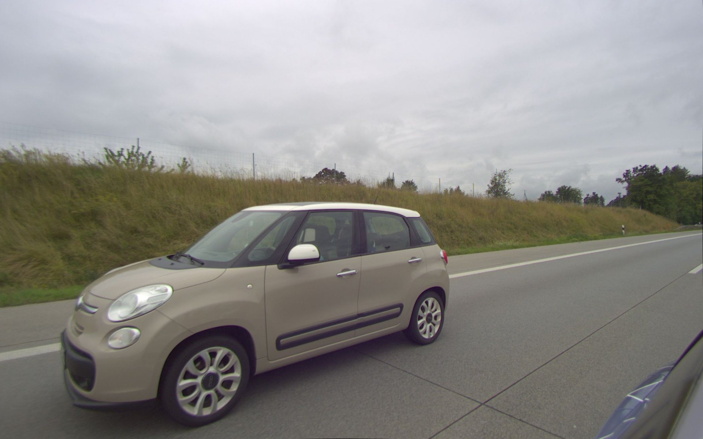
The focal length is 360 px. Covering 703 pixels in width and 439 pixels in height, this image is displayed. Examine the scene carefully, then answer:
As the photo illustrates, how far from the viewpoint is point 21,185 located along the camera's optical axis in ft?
36.2

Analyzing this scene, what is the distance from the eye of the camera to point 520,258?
13.1 metres

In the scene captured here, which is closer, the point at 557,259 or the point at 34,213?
the point at 34,213

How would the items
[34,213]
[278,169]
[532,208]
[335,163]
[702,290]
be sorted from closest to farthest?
[702,290] → [34,213] → [278,169] → [335,163] → [532,208]

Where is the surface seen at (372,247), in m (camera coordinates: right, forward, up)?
(0.29, 4.12, -0.35)

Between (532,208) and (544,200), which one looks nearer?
(532,208)

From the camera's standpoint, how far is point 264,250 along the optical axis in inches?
151

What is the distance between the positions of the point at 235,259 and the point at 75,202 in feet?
35.5

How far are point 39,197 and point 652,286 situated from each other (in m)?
16.3

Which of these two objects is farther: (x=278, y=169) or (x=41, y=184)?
(x=278, y=169)

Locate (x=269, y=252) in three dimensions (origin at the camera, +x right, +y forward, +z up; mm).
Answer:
(-804, 3779, -374)

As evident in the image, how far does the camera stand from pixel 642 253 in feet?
49.8

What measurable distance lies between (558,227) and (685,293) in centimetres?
2882

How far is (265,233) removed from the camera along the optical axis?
4.52 m

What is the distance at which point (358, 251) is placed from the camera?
13.3ft

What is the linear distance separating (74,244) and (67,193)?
2.48 m

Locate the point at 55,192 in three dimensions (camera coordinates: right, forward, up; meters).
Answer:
(-9.17, 11.46, 0.67)

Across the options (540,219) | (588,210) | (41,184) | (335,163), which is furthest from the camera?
(588,210)

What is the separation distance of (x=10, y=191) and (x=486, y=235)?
76.1 feet

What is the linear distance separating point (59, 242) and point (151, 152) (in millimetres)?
13123

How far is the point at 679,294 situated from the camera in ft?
23.2

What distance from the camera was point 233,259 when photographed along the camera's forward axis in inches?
140

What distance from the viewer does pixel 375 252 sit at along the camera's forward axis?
4.15 meters
